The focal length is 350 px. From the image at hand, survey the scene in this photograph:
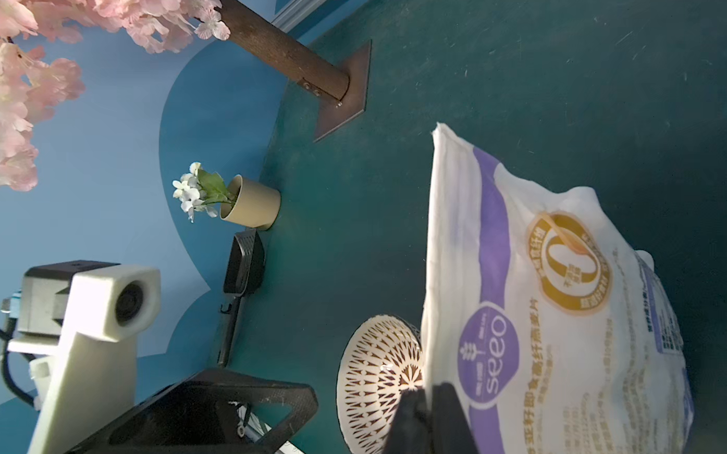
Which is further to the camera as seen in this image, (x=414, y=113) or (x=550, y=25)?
(x=414, y=113)

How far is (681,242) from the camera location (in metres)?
0.209

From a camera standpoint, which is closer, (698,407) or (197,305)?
(698,407)

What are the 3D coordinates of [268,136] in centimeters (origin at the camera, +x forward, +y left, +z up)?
(85.3, 21.2, 19.8)

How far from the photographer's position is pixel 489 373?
106mm

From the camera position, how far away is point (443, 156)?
0.394ft

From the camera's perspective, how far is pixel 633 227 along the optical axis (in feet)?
0.766

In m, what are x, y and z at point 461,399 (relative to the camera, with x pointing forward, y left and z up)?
(0.099, -0.029, -0.046)

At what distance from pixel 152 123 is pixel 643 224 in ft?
2.627

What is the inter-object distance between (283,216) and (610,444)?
2.004 feet

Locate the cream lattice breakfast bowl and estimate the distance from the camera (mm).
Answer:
(379, 383), 353 mm

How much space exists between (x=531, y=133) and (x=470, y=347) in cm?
28.0

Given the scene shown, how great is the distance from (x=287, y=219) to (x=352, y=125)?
201mm

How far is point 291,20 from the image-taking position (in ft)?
2.487

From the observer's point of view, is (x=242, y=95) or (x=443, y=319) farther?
(x=242, y=95)

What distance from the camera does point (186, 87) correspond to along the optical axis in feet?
2.501

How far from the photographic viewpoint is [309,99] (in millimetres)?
743

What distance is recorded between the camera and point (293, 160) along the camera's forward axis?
2.357 ft
